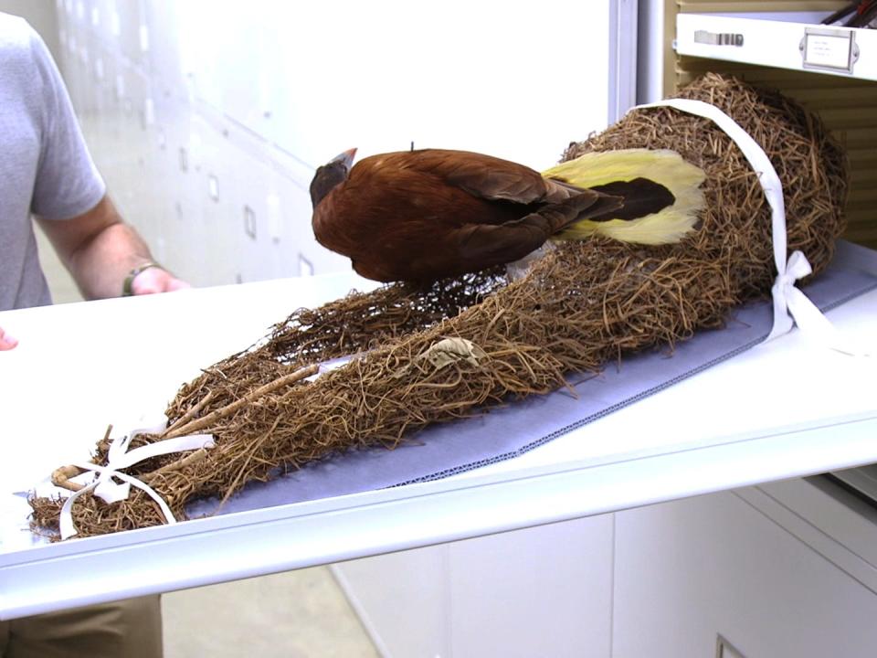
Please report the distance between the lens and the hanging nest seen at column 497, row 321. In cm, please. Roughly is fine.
That's 164 cm.

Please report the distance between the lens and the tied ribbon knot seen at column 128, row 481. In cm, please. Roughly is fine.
That's 146 cm.

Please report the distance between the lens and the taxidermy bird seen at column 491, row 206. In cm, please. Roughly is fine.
That's 168 cm.

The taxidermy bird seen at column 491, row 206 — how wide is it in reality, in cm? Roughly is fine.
Around 11 cm, I'd say.

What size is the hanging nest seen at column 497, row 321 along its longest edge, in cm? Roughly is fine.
Maybe 94 cm.

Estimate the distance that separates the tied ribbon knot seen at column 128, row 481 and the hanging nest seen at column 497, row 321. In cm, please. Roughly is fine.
The distance is about 41 cm.

